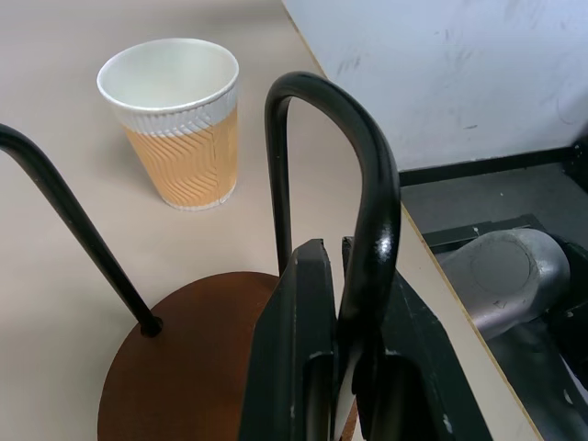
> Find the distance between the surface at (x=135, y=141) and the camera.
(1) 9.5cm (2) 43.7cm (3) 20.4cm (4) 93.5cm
(3) 20.4cm
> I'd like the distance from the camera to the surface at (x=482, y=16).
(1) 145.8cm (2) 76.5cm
(2) 76.5cm
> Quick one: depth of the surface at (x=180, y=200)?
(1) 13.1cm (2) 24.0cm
(2) 24.0cm
